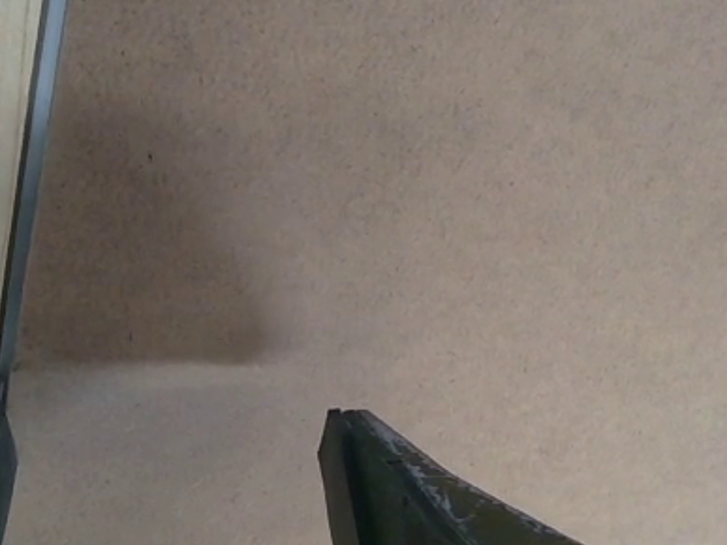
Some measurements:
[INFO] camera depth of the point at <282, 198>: 16.2 cm
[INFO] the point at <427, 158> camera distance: 17.5 cm
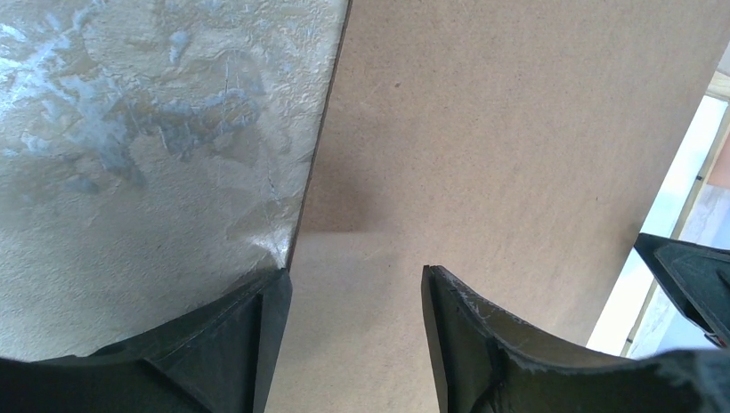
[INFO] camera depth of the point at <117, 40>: 9.3 cm
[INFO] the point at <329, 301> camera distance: 16.2 cm
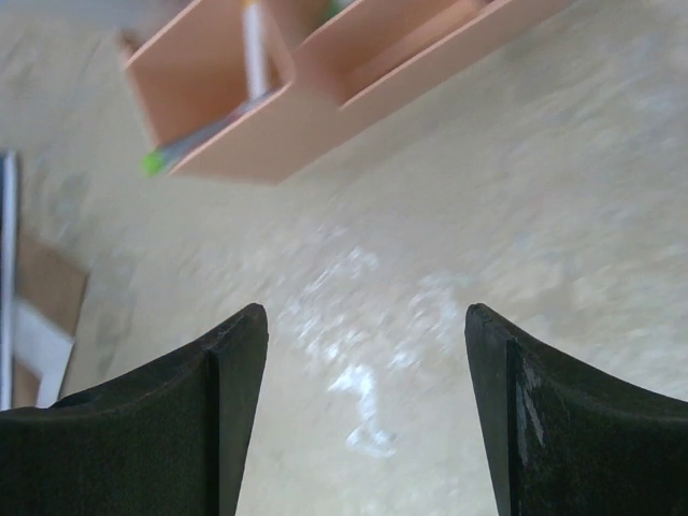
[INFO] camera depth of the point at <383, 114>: 27.2 cm
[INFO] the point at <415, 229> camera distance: 27.3 cm
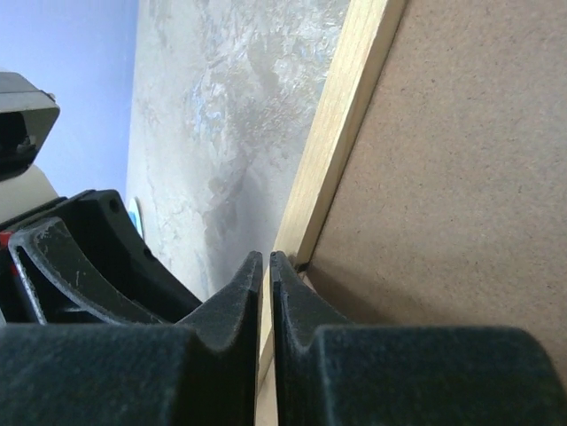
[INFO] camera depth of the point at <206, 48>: 24.6 cm
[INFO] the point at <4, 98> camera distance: 14.4 cm
